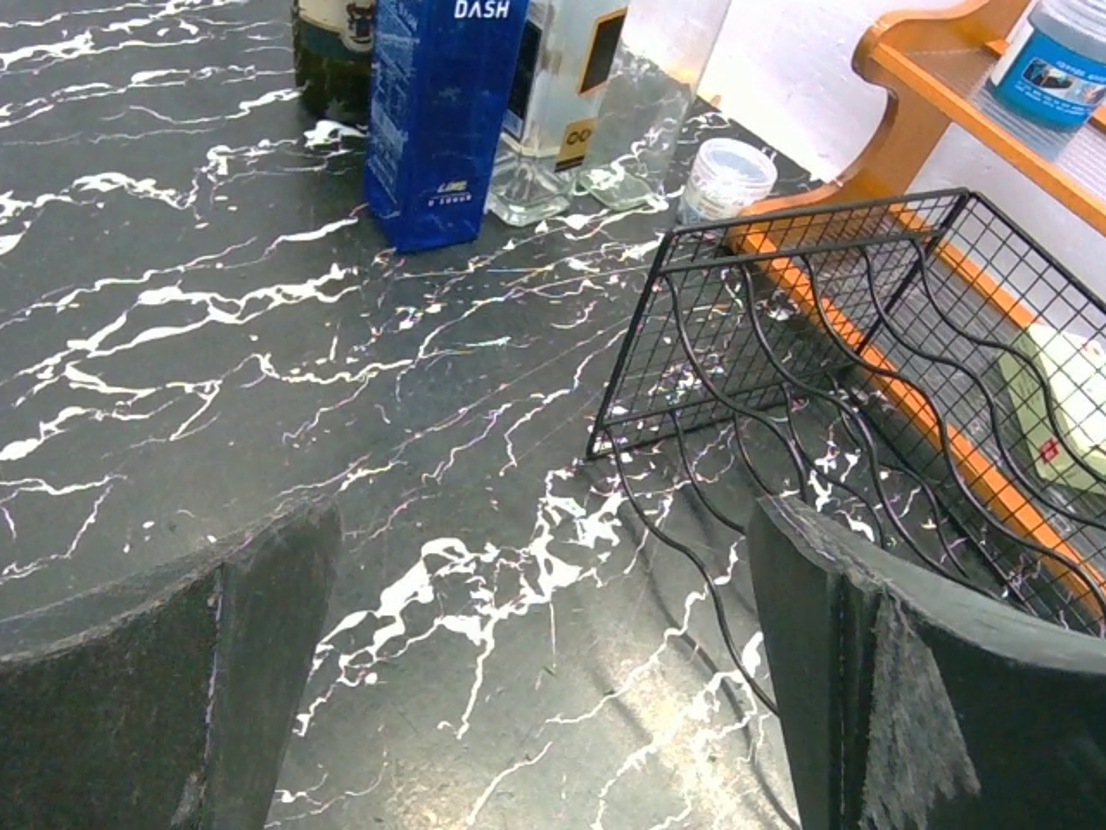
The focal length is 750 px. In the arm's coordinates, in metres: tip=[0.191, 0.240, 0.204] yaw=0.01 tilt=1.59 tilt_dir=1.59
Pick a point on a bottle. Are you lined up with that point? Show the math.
Bottle: at (540, 102)
Where the gripper would land, going straight down: (458, 786)
Gap right in the image: about 0.005 m
Gap up in the image: about 0.352 m
Image right, in the arm's axes = (cos(yaw), sin(yaw)) = (cos(0.01), sin(0.01)) = (1.000, 0.010)
Image up, in the arm's axes = (-sin(yaw), cos(yaw)) = (-0.010, 1.000)
Move = gap right * image right + gap up * image up = 0.005 * (1.000, 0.010) + 0.352 * (-0.010, 1.000) = (0.001, 0.352) m
New position = tip + move = (0.191, 0.240) + (0.001, 0.352) = (0.192, 0.592) m
Length of the move = sqrt(0.001^2 + 0.352^2) = 0.352 m
Lined up (within 0.02 m)? 0.352 >= 0.02, so no
